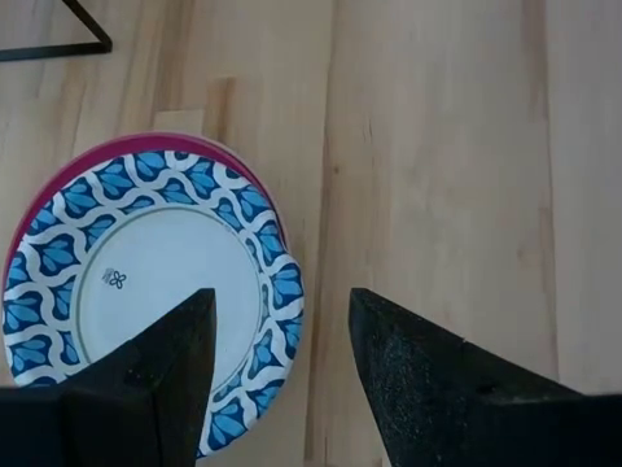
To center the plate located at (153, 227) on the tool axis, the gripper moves 8.0 cm left and 4.1 cm down.
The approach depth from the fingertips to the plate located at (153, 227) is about 18.8 cm.
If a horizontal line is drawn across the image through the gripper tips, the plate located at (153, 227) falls above it.
